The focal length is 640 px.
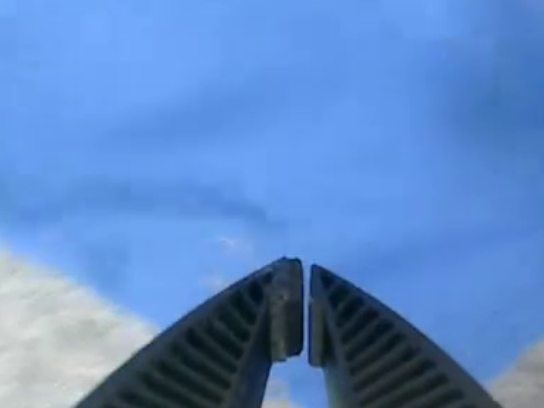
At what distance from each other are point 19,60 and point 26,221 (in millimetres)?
50

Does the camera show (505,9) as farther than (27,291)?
No

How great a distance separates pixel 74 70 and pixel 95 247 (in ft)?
0.184

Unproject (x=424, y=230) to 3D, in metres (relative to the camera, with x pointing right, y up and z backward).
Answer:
(0.047, -0.008, -0.194)

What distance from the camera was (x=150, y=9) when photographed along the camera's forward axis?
17.4 cm

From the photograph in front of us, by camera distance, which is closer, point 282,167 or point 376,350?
point 376,350

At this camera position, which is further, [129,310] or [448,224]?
[129,310]

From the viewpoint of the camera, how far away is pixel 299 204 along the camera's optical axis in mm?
195

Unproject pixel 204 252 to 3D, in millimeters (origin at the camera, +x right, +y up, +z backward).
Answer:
(-21, -15, -206)

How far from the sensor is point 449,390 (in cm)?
9.3

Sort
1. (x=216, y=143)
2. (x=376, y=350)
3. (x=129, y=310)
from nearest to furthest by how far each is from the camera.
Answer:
(x=376, y=350) → (x=216, y=143) → (x=129, y=310)

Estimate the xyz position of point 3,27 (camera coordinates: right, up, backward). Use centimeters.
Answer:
(-7.2, 4.8, -18.0)

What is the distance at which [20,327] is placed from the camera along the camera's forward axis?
22.5 centimetres

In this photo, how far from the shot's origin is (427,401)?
0.092m

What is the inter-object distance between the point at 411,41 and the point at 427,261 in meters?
0.070

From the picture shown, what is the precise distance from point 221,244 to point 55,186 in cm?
5.2

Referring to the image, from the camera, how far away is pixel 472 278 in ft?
0.655

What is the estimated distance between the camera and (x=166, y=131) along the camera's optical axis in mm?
189

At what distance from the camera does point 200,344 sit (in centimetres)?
10.8

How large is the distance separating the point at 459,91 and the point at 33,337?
0.160 meters

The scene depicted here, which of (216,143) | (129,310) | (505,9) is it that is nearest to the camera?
(505,9)

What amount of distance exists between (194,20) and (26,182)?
0.072m

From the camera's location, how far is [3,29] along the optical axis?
181mm
